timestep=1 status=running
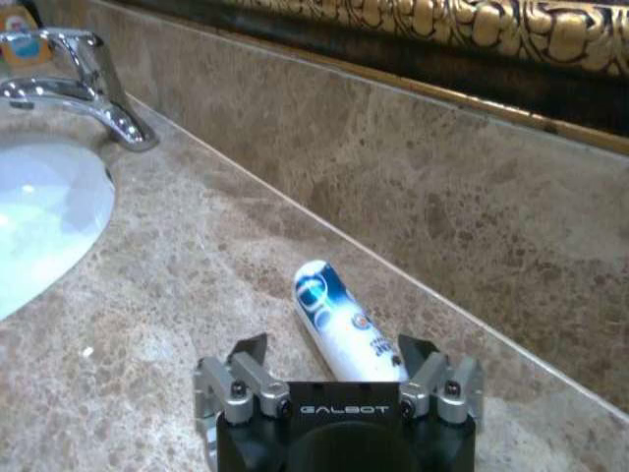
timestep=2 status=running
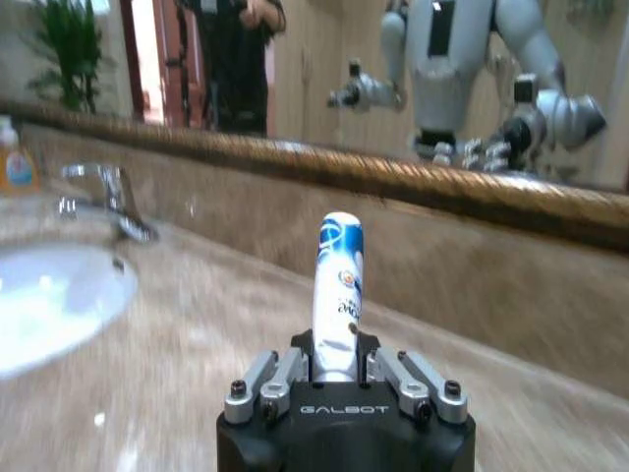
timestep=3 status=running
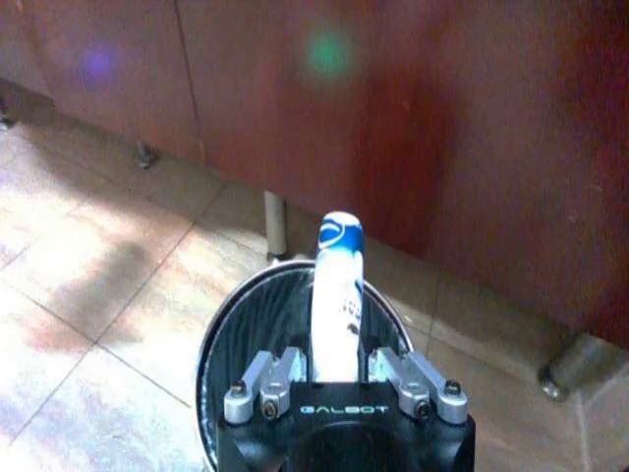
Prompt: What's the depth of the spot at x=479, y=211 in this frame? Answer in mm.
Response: I'd estimate 480 mm.

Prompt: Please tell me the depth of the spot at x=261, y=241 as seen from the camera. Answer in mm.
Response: The camera is 879 mm from the spot at x=261, y=241.

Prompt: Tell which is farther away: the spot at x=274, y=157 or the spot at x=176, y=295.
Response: The spot at x=176, y=295 is further.

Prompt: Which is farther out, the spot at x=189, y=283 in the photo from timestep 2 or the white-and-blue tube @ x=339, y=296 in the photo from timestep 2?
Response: The spot at x=189, y=283 in the photo from timestep 2, by depth.

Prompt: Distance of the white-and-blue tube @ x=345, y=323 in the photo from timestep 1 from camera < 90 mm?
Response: Nope

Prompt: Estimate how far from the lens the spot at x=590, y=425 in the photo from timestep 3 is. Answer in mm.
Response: I'd say 622 mm.

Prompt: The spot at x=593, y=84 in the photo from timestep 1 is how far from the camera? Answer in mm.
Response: Around 166 mm.

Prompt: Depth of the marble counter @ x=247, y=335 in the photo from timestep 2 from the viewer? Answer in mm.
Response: That's 450 mm.

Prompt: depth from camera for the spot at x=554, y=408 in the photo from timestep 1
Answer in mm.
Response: Estimated at 216 mm.

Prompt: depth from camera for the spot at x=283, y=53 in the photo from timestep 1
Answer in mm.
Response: That's 315 mm.

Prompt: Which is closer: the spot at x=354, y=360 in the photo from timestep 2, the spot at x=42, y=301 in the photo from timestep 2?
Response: Closer: the spot at x=354, y=360 in the photo from timestep 2

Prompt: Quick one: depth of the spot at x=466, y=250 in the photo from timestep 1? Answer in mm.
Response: Estimated at 250 mm.

